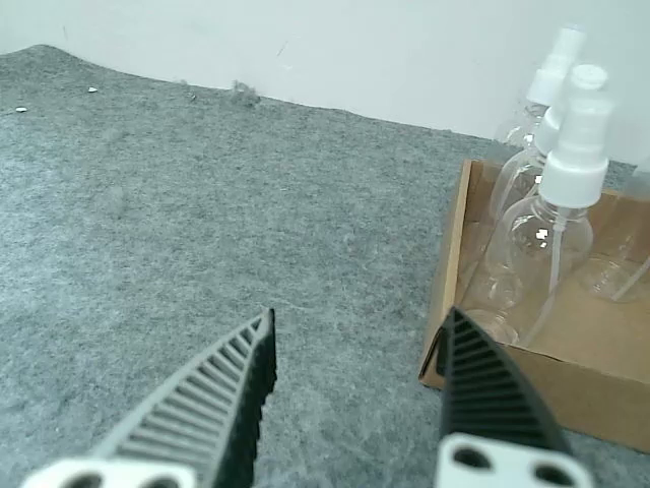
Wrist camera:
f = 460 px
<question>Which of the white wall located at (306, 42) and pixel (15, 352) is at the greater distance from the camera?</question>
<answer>the white wall located at (306, 42)</answer>
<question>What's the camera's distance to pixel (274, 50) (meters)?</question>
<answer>about 0.54 meters</answer>
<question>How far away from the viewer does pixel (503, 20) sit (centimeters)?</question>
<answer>about 46 centimeters</answer>
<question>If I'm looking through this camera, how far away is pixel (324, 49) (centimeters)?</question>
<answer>about 53 centimeters</answer>
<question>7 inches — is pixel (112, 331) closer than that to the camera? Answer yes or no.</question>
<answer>no</answer>
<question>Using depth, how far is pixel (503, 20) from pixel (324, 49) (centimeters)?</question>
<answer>about 19 centimeters</answer>
